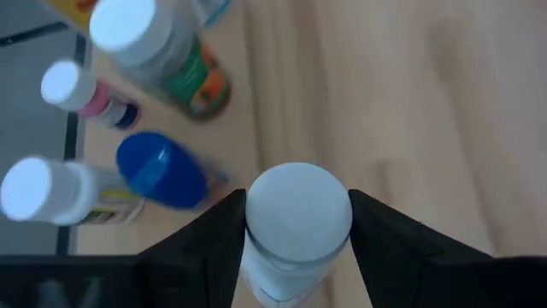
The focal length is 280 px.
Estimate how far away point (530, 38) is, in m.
0.267
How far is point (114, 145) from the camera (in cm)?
29.8
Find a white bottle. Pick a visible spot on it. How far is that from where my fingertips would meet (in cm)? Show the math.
Where the fingertips would meet: pixel (301, 205), depth ≈ 11.0 cm
White bottle: pixel (63, 193), depth ≈ 19.5 cm
Ahead = object depth − fingertip depth = 19.5 − 11.0 = 8.5 cm
Right of the fingertips ≈ -16.1 cm
Down from the fingertips ≈ 0.7 cm
Distance = √(ahead² + right² + down²) = √(8.5² + (-16.1)² + 0.7²) = 18.2 cm
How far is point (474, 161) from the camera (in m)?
0.254
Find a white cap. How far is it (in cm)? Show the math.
Position in the image: (69, 84)
Edge pixels: (58, 106), (78, 65)
Span in the image = √((78 − 58)² + (106 − 65)²) = 46 px
Real span ≈ 3.7 cm
Distance = focal length × real span ÷ span in the image = 280 × 3.7 ÷ 46 = 22.5 cm
